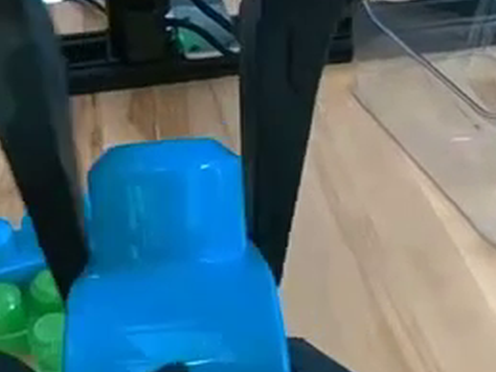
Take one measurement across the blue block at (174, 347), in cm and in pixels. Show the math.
Real size ≈ 3.3 cm
Edges: (63, 361), (284, 334)
Size in the image = √((284 − 63)² + (361 − 334)²) = 223 px
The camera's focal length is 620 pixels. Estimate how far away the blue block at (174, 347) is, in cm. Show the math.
Depth = focal length × real size ÷ size in the image = 620 × 3.3 ÷ 223 = 9.2 cm
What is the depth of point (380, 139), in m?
0.49
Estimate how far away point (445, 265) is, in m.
0.40
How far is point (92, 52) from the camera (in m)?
0.56
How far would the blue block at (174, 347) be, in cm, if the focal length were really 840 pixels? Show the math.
Depth = focal length × real size ÷ size in the image = 840 × 3.3 ÷ 223 = 12.4 cm
